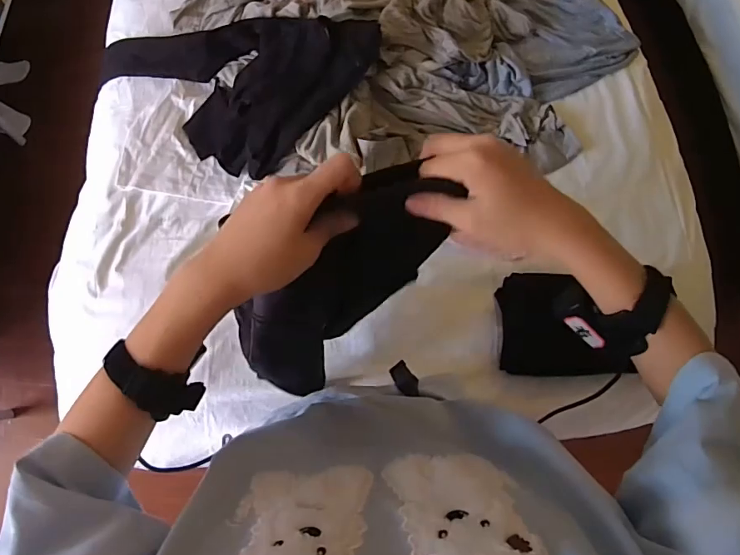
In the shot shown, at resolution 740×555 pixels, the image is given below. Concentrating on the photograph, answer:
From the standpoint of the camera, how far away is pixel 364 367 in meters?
0.762

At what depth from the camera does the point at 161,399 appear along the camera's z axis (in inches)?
11.67

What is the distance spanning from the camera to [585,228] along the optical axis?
1.047 ft

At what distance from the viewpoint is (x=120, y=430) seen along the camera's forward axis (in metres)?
0.275

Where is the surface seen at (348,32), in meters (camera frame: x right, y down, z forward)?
(-0.020, -0.407, 0.789)

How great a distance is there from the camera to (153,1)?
882 mm

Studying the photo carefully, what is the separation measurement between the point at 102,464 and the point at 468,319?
63.3 cm

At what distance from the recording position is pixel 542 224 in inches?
12.51

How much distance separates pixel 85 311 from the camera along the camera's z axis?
72.5cm

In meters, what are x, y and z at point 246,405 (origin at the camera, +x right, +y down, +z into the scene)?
(-0.176, 0.191, 0.724)

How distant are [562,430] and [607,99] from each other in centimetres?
65.3

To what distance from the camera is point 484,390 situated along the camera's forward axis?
30.22 inches

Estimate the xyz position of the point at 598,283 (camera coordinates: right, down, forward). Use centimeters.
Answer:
(15.7, 0.6, 32.3)

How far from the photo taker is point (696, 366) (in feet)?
0.957

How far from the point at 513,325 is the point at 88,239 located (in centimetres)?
72.3
